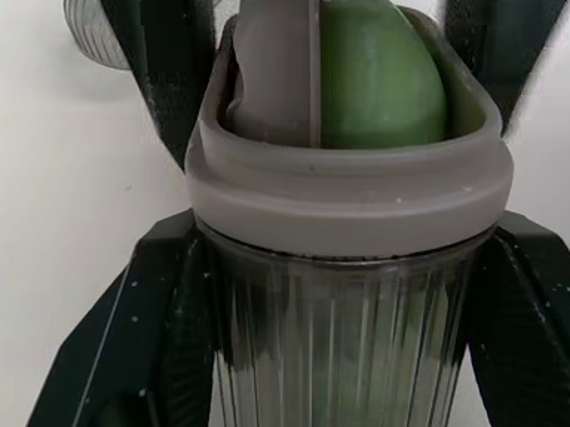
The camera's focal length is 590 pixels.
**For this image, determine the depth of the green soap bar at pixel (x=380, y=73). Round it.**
Approx. 7cm.

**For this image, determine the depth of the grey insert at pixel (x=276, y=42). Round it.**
Approx. 7cm.

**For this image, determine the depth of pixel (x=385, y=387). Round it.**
Approx. 8cm.

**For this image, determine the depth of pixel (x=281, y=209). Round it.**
Approx. 7cm.

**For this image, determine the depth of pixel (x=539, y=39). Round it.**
Approx. 8cm.

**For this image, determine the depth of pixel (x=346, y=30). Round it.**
Approx. 7cm.

